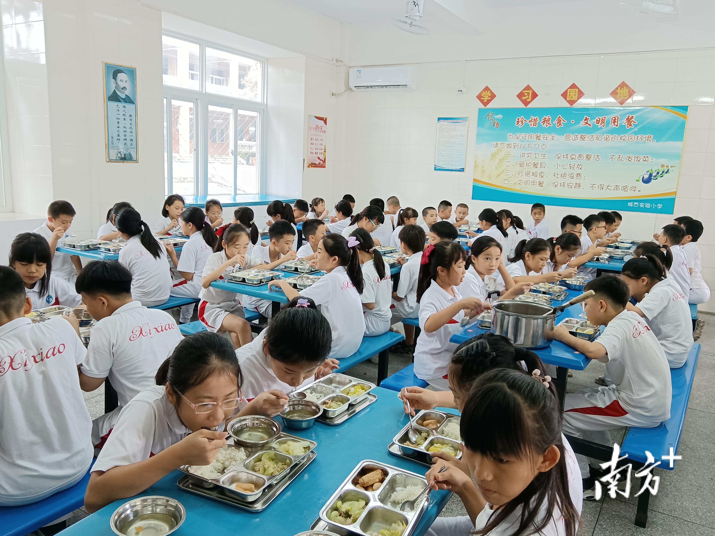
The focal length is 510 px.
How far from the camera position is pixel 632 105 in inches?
271

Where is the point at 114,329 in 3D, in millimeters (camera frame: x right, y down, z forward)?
(-1017, 255, 2131)

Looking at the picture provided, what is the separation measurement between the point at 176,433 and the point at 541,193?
706cm

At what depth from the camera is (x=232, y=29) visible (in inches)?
275

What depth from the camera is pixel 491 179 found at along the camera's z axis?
26.1 ft

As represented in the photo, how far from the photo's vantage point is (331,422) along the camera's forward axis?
1815 mm

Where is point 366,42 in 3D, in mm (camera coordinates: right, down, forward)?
(147, -3861, 8711)

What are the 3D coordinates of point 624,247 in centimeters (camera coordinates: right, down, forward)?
(335, -26, 638)

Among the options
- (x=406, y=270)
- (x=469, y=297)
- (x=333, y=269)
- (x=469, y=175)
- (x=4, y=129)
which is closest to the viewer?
(x=469, y=297)

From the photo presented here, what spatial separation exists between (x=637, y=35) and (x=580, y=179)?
6.44 ft

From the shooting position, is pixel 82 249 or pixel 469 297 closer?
pixel 469 297

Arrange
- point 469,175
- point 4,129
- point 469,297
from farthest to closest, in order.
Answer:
point 469,175 > point 4,129 > point 469,297

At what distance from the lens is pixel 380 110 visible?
8.82 m

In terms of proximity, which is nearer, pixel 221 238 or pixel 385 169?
pixel 221 238

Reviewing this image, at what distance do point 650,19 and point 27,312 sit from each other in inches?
229

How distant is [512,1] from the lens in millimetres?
7172

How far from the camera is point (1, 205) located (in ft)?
18.9

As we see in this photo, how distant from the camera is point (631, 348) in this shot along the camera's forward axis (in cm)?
257

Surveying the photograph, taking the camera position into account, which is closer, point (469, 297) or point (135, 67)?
point (469, 297)

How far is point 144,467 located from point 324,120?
8.13m

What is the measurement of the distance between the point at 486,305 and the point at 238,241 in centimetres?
203

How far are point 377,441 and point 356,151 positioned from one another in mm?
7925

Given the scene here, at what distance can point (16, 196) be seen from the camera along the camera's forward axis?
5773 mm
